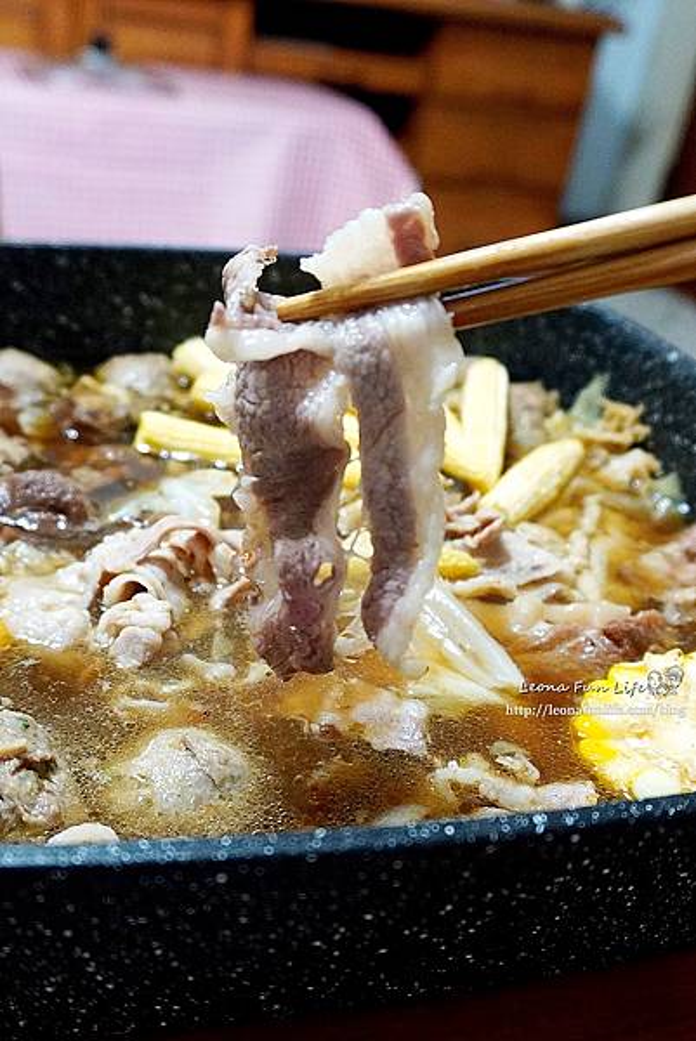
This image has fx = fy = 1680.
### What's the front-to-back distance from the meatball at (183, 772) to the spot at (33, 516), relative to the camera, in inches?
Approx. 4.2 inches

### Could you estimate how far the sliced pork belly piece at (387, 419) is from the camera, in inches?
Approx. 16.9 inches

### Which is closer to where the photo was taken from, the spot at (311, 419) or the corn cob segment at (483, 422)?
The spot at (311, 419)

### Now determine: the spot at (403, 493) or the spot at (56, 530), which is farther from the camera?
The spot at (56, 530)

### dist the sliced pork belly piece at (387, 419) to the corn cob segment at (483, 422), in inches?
Approx. 7.8 inches

